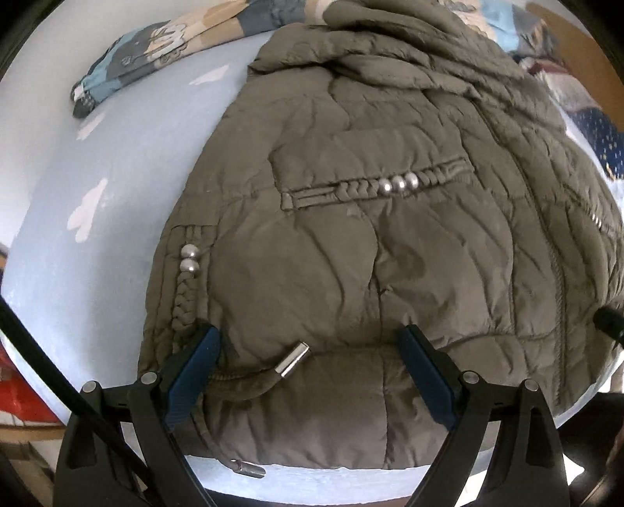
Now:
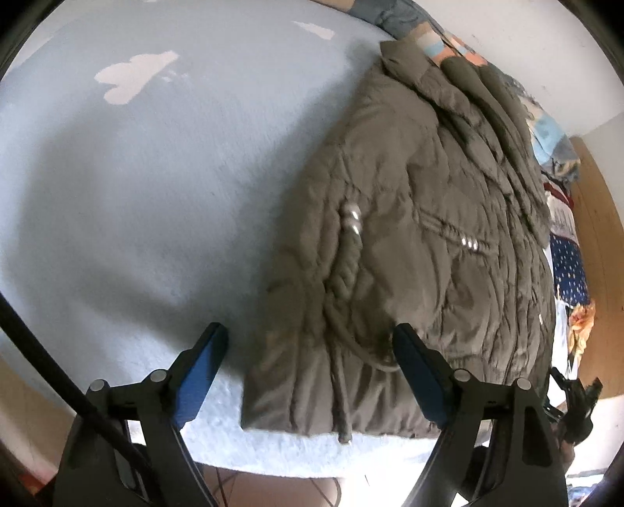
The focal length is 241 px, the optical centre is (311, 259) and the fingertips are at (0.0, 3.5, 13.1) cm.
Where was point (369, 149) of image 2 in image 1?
[209, 173]
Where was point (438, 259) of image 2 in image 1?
[323, 237]
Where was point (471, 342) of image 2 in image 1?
[448, 322]
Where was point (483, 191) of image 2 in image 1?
[417, 108]
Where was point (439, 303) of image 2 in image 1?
[346, 293]
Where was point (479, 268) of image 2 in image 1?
[435, 206]
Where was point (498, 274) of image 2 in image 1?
[481, 196]
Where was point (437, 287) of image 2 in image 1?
[333, 273]
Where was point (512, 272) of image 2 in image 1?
[513, 180]
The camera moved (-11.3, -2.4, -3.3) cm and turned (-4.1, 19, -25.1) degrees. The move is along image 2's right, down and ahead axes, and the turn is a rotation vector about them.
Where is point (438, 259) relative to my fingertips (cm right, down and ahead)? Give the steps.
Match in image 1: (323, 237)
Lens distortion: too large to triangulate
Estimated depth ≈ 15.2 cm
Right of the camera ≈ 9.0 cm
Down from the camera ≈ 0.0 cm
Offset = (right, down, depth) − fingertips = (9.0, 0.0, 15.2) − (0.0, 3.5, 13.1) = (9.0, -3.5, 2.1) cm
Between the fingers? no
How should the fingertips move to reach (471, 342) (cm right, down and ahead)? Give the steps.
Match in image 1: (448, 322)
Lens distortion: too large to triangulate
Estimated depth ≈ 15.1 cm
Right of the camera ≈ 12.7 cm
Down from the camera ≈ 6.5 cm
Offset = (right, down, depth) − fingertips = (12.7, 6.5, 15.1) − (0.0, 3.5, 13.1) = (12.7, 3.0, 2.0) cm
Between the fingers? no
